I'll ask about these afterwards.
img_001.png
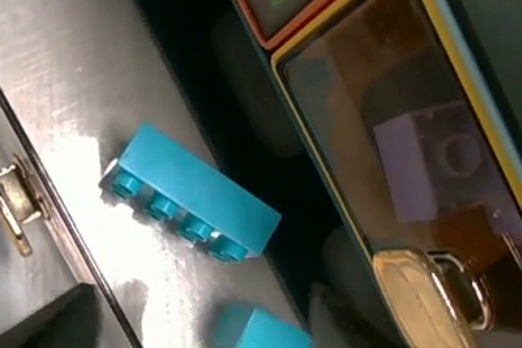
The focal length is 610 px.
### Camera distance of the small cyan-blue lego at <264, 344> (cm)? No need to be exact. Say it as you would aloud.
Twenty-five centimetres

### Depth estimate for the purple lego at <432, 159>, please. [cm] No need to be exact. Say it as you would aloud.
Fifteen centimetres

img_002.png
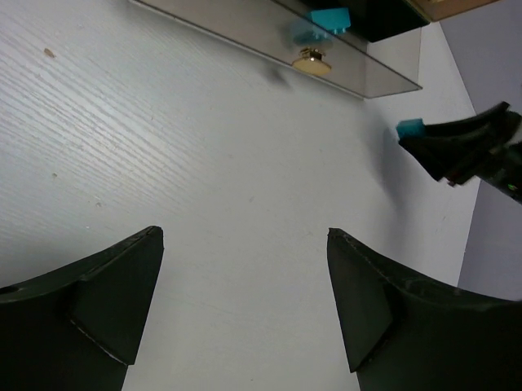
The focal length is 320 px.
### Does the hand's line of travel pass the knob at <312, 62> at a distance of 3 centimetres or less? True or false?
False

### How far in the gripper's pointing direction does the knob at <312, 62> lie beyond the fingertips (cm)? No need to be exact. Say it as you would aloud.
Twenty centimetres

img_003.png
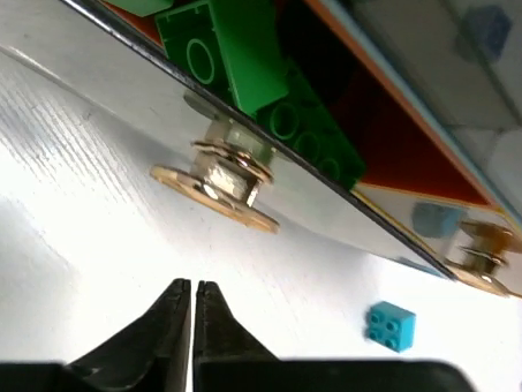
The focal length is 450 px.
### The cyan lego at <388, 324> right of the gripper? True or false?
True

